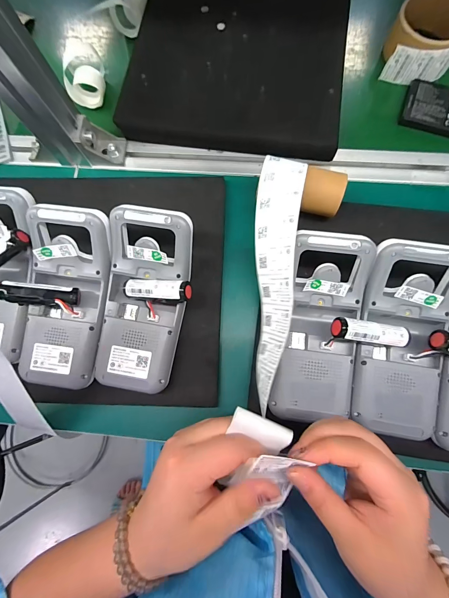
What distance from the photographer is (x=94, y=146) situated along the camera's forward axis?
13.25 inches

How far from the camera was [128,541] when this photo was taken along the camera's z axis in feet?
0.636

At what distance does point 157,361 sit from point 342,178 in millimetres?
249

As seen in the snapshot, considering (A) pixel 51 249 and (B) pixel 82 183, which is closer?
(A) pixel 51 249

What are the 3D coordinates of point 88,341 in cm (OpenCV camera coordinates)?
(-13.1, 4.1, 27.1)

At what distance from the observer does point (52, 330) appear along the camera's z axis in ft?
0.884

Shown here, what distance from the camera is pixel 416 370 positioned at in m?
0.249

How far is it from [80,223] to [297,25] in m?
0.350

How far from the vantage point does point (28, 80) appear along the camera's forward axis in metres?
0.242

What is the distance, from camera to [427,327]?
0.263 m

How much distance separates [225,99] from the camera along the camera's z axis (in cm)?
32.6

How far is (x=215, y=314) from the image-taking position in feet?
0.962

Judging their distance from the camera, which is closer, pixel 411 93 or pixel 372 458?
pixel 372 458

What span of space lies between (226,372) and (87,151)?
0.954ft

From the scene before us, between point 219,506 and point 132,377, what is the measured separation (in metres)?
0.135

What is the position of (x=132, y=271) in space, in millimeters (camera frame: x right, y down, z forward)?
(-88, -26, 270)

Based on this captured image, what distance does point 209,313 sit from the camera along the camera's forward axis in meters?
0.291

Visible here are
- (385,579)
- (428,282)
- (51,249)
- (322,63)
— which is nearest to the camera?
(385,579)

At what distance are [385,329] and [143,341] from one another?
0.216m

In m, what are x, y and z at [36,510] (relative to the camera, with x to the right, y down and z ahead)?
(-0.557, 0.627, 0.833)

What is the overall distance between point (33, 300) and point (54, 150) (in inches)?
7.07

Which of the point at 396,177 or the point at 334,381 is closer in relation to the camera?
the point at 334,381

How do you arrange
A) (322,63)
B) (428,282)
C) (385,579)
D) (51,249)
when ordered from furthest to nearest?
1. (322,63)
2. (51,249)
3. (428,282)
4. (385,579)
